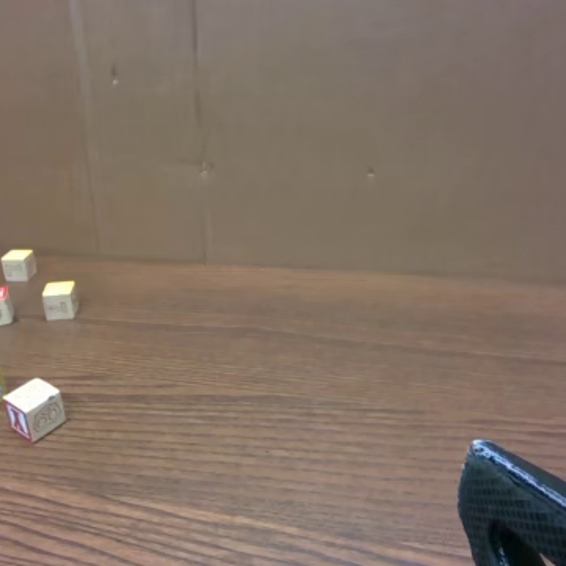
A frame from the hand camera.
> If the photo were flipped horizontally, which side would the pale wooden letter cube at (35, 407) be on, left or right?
right
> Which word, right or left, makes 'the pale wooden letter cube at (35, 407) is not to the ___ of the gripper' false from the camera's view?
left
